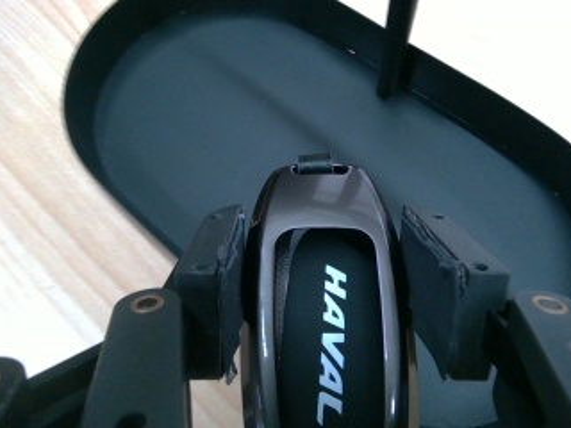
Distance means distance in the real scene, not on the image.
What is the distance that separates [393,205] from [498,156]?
0.201ft

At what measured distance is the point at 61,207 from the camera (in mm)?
220

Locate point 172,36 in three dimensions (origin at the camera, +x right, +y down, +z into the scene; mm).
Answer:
(-72, -113, 247)

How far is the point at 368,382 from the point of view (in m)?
0.08

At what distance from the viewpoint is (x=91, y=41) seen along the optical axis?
0.728 feet

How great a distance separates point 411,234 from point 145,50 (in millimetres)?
223

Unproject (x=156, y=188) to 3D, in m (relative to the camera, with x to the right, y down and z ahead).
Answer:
(-0.072, -0.014, 0.217)

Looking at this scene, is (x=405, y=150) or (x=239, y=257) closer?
(x=239, y=257)

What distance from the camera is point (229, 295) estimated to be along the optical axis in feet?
0.26

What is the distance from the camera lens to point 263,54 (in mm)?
236

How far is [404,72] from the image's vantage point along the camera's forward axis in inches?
8.18

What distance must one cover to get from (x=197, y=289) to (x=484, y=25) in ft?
0.79

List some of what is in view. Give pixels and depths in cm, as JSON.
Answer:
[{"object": "black oval tray", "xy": [181, 107], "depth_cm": 23.1}, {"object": "dark glossy key fob", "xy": [323, 295], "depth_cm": 8.8}]

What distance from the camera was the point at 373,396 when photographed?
8.0 centimetres

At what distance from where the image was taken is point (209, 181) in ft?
0.70

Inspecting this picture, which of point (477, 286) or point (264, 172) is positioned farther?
point (264, 172)

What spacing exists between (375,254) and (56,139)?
0.22 m

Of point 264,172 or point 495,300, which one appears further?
point 264,172
